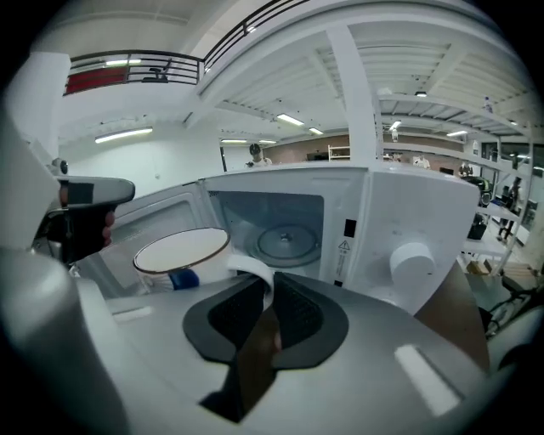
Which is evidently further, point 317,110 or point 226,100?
point 317,110

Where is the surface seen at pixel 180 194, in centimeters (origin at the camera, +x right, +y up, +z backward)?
(-20.1, 4.1, -25.0)

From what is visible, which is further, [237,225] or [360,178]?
[237,225]

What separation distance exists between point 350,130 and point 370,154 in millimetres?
242

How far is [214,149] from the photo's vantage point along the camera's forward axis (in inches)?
133.02

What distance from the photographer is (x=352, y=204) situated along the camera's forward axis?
11.4 cm

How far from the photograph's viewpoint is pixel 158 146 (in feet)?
7.210

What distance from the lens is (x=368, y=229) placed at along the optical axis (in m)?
0.090

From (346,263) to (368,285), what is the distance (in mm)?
39

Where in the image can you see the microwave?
(425, 204)

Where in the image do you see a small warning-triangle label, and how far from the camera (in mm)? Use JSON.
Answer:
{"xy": [345, 246], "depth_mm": 134}

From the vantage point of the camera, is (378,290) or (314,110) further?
(314,110)

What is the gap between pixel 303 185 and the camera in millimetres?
140

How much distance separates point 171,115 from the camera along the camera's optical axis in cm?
198.6

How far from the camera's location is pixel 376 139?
28.84 inches

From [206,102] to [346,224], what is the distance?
2.782 metres

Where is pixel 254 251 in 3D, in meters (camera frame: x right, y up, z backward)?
(-0.043, -0.099, -0.319)

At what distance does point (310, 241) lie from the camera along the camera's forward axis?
0.327m

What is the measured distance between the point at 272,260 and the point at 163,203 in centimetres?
27.1
